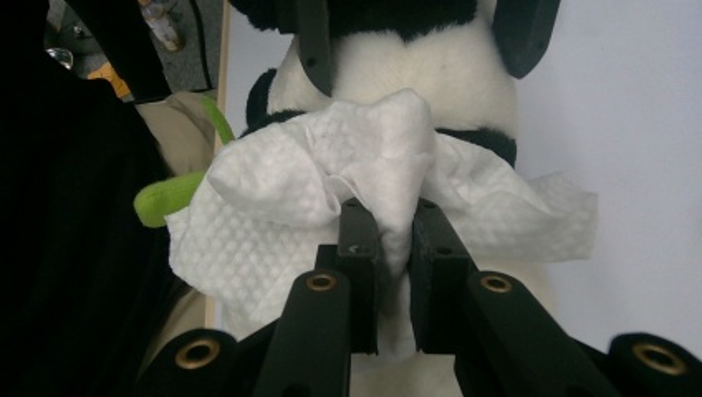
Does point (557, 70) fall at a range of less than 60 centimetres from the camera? yes
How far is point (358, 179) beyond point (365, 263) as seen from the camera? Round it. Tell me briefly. Estimated 2 centimetres.
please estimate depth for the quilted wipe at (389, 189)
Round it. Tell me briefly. Estimated at 9 centimetres.
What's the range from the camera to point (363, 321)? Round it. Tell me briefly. It's about 7 centimetres away.
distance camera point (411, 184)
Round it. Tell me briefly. The camera is 9 centimetres from point (411, 184).
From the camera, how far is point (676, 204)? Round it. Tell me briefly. Somewhere near 23 centimetres.
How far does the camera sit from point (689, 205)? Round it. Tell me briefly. The depth is 22 centimetres.
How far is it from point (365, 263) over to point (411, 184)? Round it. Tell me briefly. Roughly 3 centimetres in a straight line.
